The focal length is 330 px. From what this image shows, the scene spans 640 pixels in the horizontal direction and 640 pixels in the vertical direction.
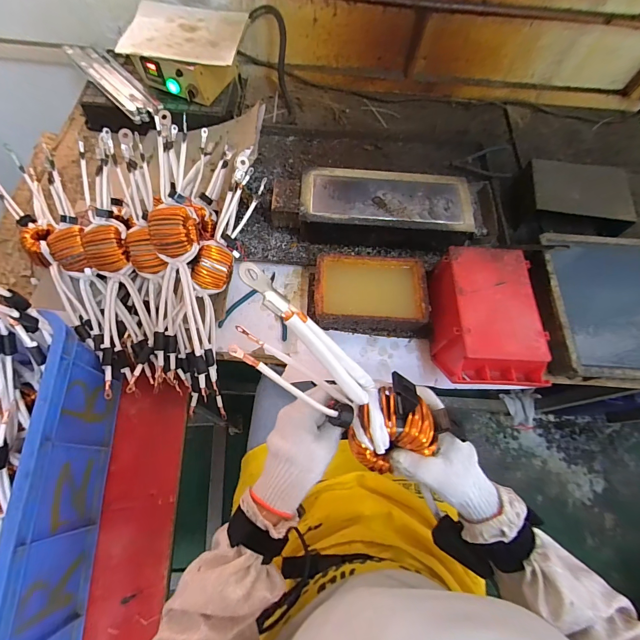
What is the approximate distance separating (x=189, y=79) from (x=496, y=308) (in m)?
0.826

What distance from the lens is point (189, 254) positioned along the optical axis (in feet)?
1.833

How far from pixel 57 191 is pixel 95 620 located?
0.732 metres

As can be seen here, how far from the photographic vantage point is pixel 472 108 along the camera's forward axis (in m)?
0.949

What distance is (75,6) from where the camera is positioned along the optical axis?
84.7cm

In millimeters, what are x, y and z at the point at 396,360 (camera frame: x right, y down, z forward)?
(144, 75, 620)

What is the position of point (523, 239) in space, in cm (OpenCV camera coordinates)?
(50.6, -20.0, 82.1)

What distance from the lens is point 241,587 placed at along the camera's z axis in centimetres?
28.9

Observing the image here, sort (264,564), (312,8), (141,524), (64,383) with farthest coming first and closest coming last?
(312,8) → (141,524) → (64,383) → (264,564)

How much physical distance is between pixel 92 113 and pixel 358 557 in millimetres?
1099

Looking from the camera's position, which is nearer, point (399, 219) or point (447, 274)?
point (447, 274)

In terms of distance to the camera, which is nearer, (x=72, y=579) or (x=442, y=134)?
(x=72, y=579)

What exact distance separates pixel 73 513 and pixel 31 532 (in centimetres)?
10.0

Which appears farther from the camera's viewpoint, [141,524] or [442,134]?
[442,134]

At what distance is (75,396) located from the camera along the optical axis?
52.6cm

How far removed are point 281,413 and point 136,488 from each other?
1.391 ft

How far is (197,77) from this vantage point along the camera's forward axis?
2.455 ft

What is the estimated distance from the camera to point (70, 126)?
849 mm

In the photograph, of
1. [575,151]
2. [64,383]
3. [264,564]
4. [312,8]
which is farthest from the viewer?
[575,151]

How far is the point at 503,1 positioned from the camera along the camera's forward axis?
2.550 feet

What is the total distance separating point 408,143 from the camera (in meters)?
0.879

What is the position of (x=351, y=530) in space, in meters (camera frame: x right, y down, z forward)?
(0.045, 0.305, 0.479)

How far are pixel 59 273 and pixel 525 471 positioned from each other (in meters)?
1.782
